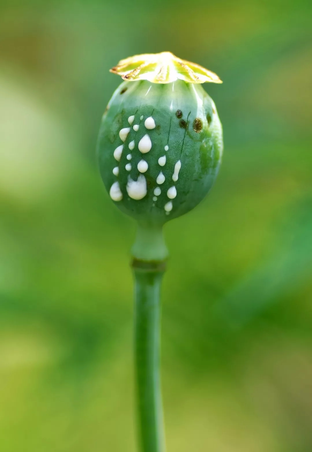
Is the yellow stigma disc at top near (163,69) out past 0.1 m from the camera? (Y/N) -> Y.
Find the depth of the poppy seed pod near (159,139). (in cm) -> About 21.3 cm.
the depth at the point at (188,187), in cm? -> About 22.2 cm.
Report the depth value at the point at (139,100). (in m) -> About 0.214 m.
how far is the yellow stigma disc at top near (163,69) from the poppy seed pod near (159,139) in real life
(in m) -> About 0.021 m.
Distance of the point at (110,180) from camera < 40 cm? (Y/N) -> Y.
